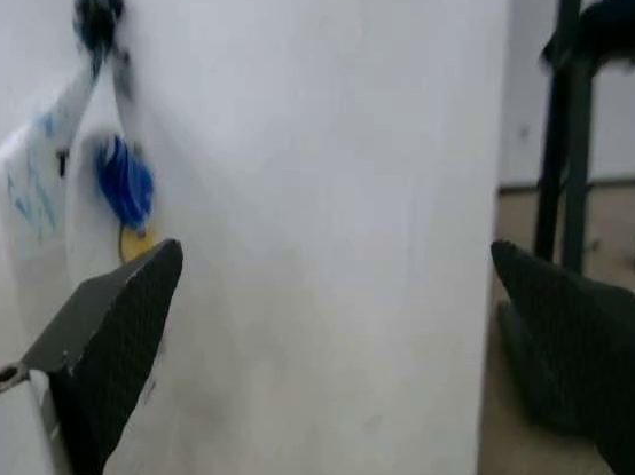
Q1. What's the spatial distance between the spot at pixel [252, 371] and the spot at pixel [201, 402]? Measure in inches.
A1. Approximately 3.4in.

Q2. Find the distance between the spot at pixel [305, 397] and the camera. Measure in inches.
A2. Approximately 21.8in.

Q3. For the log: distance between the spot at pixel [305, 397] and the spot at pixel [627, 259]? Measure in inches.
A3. Approximately 66.3in.

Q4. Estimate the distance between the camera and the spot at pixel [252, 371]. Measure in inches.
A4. Approximately 21.2in.

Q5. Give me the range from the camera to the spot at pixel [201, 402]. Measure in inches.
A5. Approximately 21.3in.

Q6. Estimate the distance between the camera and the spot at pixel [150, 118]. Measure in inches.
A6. Approximately 18.4in.

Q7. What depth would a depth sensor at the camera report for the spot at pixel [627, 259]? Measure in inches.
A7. Approximately 63.3in.

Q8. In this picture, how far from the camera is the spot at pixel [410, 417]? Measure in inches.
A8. Approximately 22.6in.

